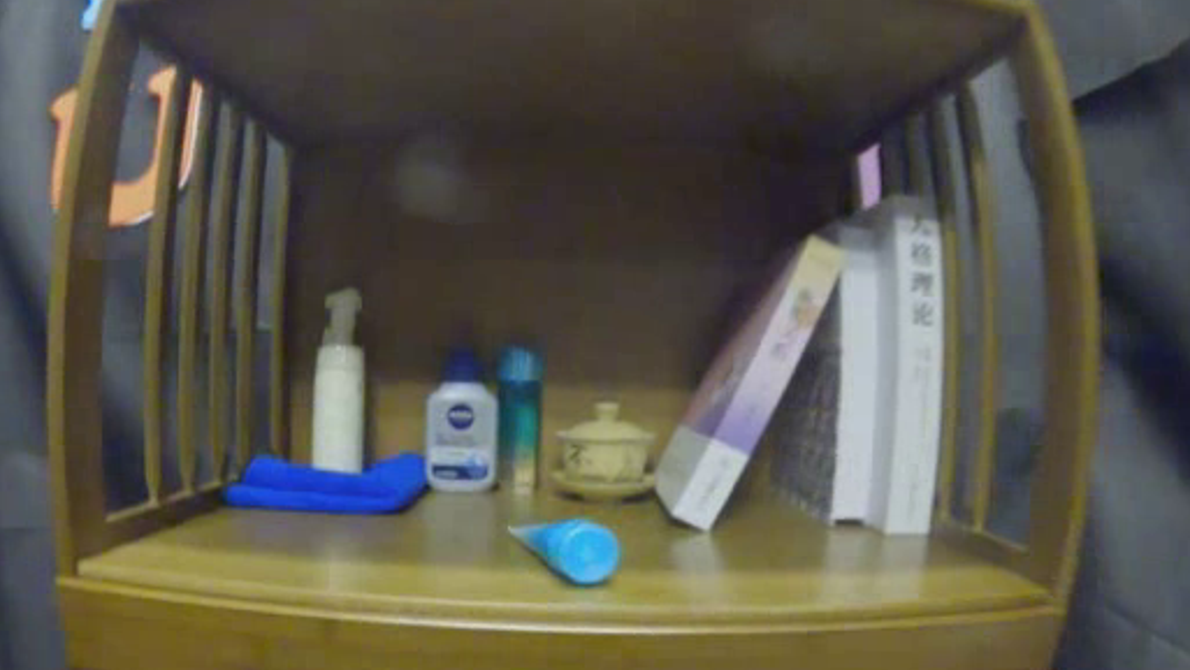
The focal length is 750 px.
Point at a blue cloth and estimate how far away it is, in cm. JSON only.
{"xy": [281, 488], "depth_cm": 53.9}
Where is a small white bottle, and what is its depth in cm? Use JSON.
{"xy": [335, 399], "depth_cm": 62.9}
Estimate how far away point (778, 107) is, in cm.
50.3
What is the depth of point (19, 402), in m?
0.981
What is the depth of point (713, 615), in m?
0.324
